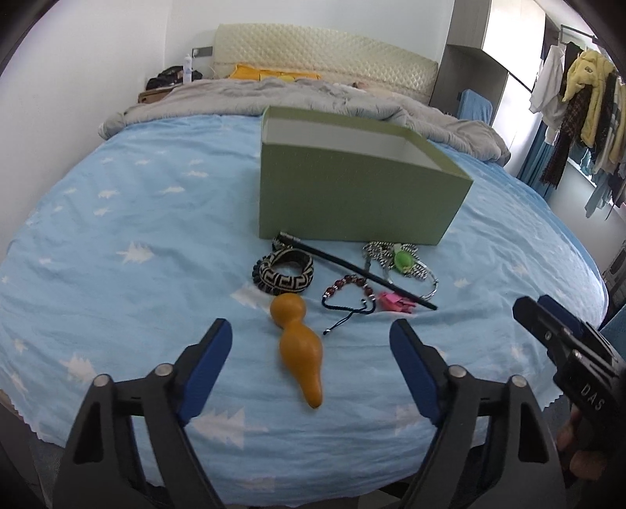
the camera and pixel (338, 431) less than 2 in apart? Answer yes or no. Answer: no
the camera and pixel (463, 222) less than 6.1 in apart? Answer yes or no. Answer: no
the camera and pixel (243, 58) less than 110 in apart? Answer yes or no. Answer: yes
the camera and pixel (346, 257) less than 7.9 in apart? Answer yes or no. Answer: no
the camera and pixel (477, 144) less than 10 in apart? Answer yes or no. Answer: no
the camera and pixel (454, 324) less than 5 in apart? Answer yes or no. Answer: no
